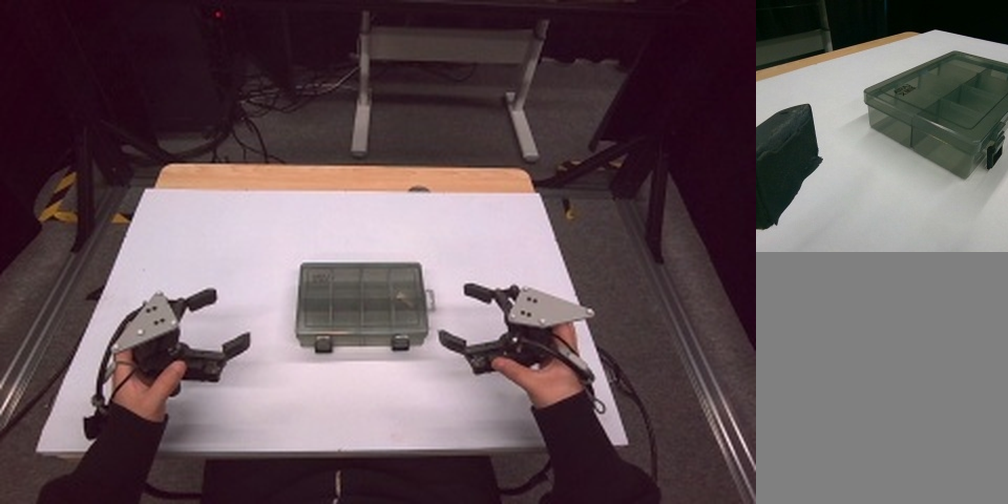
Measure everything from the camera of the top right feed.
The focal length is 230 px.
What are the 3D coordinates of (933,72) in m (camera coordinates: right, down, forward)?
(0.076, -0.077, 0.326)

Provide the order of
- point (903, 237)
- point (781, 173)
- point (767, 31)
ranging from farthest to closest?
point (767, 31)
point (903, 237)
point (781, 173)

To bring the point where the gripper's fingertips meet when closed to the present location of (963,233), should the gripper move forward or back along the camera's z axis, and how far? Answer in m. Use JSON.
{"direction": "forward", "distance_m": 0.053}

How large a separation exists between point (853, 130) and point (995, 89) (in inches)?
7.41

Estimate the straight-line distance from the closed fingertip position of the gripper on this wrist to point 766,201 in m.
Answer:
0.07

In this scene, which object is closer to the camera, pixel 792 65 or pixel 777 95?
pixel 777 95

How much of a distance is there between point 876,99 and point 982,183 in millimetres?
131

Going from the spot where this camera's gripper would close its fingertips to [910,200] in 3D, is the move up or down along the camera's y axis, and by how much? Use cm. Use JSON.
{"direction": "down", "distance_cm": 6.6}

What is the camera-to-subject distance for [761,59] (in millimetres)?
1644

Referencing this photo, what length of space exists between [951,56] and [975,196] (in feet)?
0.78

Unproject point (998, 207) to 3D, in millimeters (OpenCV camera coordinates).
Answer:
(94, 66, 175)

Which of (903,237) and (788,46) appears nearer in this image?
(903,237)

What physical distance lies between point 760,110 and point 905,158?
20.7 cm

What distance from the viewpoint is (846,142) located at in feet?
0.83

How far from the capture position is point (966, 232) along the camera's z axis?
16.0cm

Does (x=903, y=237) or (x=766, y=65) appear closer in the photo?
(x=903, y=237)

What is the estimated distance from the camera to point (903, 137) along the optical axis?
0.771 ft

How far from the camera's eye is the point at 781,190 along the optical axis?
0.238 feet

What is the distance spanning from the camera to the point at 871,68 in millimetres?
423

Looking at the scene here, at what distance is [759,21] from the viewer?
1.54 m

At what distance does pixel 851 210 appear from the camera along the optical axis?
182 mm

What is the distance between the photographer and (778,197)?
0.07 meters

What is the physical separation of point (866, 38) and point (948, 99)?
5.750ft

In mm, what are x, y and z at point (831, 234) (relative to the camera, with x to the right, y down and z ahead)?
(-36, 77, 166)

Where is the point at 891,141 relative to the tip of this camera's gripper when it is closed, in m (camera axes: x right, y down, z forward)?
(-0.005, 0.021, 0.144)

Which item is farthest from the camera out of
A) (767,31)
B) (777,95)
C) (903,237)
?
(767,31)

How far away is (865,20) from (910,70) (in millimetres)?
1676
